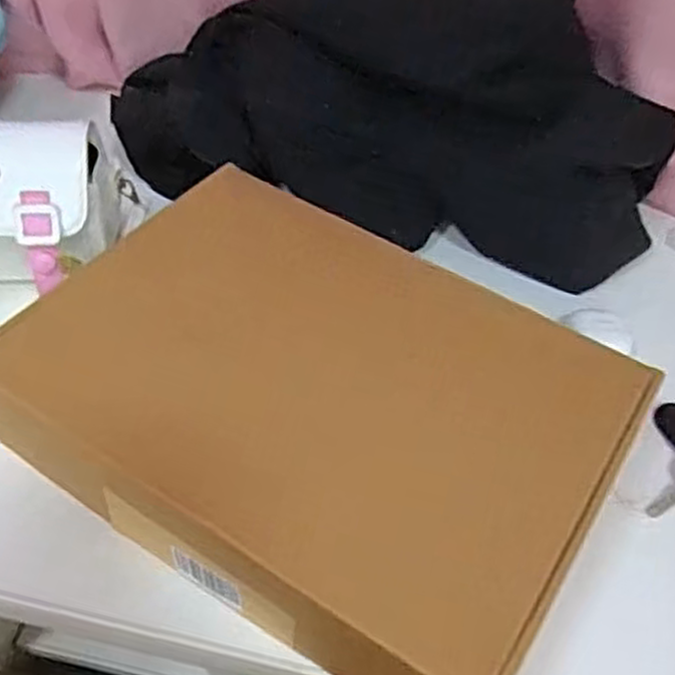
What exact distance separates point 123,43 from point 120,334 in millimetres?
390

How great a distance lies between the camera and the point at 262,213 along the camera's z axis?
582mm

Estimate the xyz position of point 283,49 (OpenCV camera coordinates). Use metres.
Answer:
(-0.049, -0.261, 0.708)

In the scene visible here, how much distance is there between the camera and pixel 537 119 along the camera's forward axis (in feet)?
2.171

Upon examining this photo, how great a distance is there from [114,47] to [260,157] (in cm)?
21.7

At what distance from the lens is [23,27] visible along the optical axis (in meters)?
0.787

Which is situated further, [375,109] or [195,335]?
[375,109]

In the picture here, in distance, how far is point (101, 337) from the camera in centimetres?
53.0

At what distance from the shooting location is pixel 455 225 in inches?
27.73

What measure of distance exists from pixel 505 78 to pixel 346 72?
0.465ft

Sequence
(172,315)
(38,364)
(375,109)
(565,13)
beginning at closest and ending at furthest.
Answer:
(38,364) < (172,315) < (565,13) < (375,109)

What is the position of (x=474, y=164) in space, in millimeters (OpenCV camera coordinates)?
(122, -153, 686)

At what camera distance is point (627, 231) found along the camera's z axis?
0.689 m

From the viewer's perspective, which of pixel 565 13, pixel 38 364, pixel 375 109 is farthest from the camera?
pixel 375 109

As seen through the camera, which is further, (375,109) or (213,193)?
(375,109)

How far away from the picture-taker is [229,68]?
0.719m

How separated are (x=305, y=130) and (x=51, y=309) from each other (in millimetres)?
304

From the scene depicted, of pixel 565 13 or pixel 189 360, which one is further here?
pixel 565 13

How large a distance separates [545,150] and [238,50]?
0.967 ft

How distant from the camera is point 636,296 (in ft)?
2.228

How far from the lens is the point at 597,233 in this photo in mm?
665

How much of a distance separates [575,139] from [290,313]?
0.948 feet

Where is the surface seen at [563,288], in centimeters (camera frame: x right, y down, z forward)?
(19.9, -4.3, 67.7)
